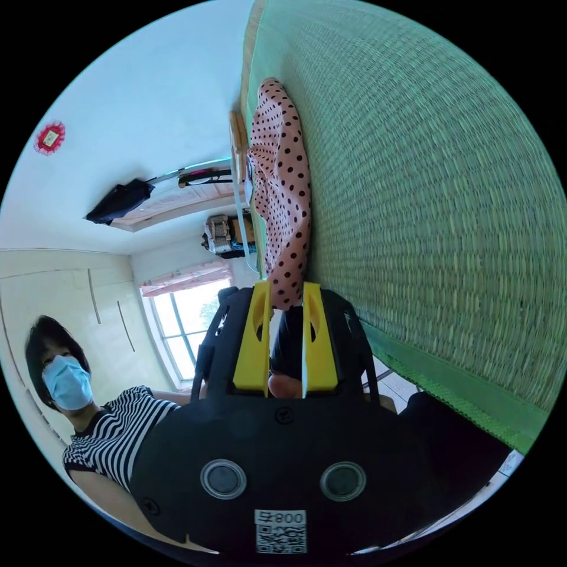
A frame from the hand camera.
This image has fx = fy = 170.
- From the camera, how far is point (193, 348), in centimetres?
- 413.8 cm
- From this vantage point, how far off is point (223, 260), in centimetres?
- 367.5 cm
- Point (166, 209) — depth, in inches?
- 83.3 in
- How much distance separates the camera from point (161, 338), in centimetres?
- 381.8 cm
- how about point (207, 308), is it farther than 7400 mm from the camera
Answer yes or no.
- No
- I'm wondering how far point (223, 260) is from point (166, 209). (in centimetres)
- 175.2 cm
